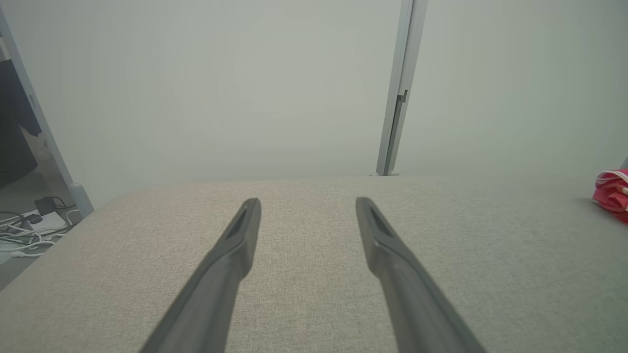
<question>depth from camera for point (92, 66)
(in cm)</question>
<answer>About 57.9cm from the camera.</answer>
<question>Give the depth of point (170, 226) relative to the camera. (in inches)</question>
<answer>That's 13.1in.</answer>
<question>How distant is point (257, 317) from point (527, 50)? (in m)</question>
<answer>Roughly 0.978m.</answer>
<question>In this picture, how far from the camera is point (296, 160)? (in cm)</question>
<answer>About 75.8cm.</answer>
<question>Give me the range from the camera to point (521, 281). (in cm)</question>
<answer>25.3cm.</answer>
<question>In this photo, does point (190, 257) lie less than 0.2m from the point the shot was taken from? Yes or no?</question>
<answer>no</answer>
